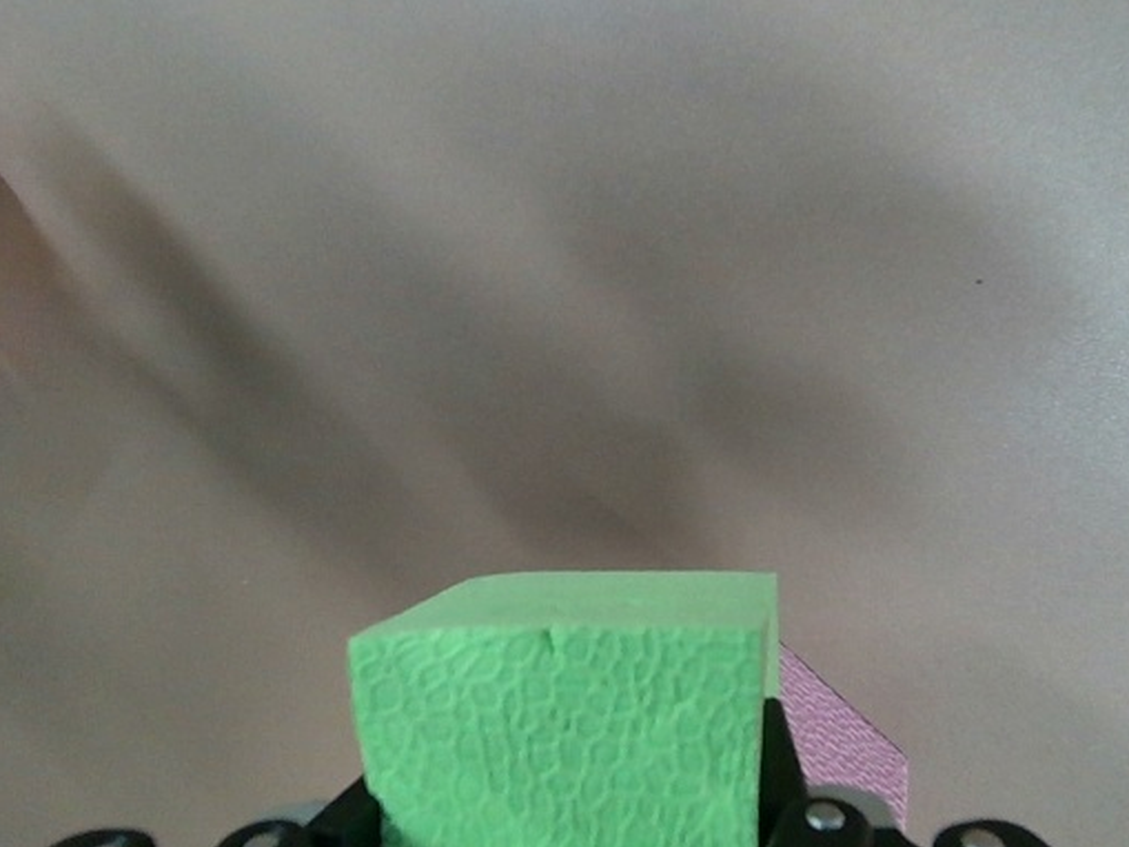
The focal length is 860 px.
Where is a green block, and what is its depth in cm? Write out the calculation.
Pixel: (560, 721)
Edges: (364, 762), (757, 762)
Size in the image = 757 - 364 = 393 px
Real size ≈ 5.5 cm
Depth = focal length · real size / size in the image = 860 · 5.5 / 393 = 12.0 cm
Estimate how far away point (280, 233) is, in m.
0.311
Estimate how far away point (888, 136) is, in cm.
23.7
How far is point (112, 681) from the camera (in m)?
0.388
